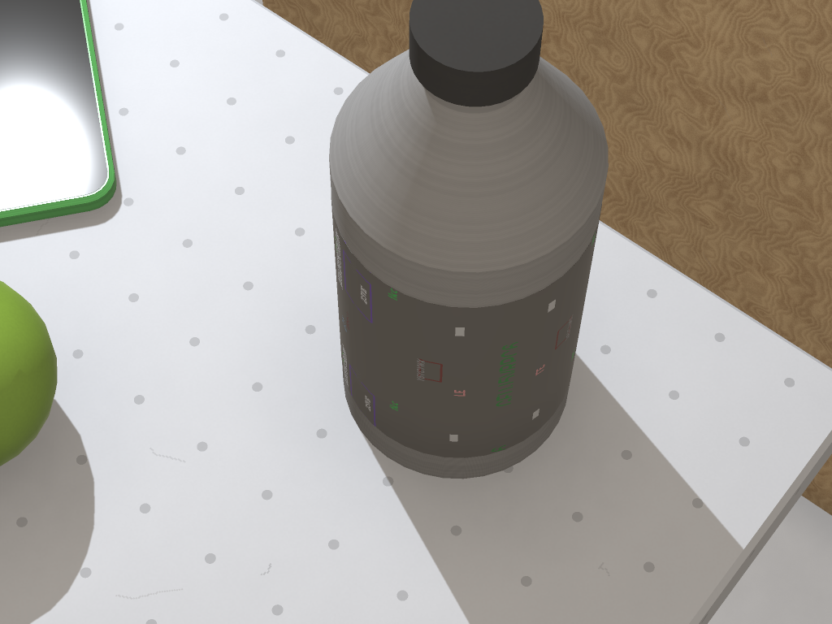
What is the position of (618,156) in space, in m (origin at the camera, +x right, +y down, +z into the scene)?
(0.139, -0.107, 1.224)

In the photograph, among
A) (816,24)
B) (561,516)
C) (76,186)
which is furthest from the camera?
(816,24)

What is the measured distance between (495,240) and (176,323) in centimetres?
16.5

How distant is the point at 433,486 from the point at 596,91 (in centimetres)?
69.1

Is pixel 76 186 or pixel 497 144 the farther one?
pixel 76 186

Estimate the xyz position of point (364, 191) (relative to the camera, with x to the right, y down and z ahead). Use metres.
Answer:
(-0.012, -0.029, 0.431)

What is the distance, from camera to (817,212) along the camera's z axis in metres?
1.122

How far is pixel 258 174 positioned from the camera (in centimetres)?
58.6

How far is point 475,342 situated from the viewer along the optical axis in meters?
0.459

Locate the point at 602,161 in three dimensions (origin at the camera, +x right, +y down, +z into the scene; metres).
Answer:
(0.046, -0.037, 0.441)

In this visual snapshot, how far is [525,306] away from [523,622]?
11.0 centimetres

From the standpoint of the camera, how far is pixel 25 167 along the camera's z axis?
0.577m

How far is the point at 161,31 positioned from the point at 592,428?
0.207 metres

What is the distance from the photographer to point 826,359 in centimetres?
123.9

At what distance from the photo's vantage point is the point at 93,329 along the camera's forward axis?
21.94 inches

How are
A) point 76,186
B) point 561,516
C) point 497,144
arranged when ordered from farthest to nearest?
point 76,186
point 561,516
point 497,144

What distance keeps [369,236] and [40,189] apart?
0.586ft

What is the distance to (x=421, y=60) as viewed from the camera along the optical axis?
398 mm

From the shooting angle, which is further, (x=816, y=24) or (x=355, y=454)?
(x=816, y=24)

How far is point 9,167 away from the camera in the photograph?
22.71 inches

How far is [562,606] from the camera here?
51.4 centimetres

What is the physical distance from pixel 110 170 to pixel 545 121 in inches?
8.04
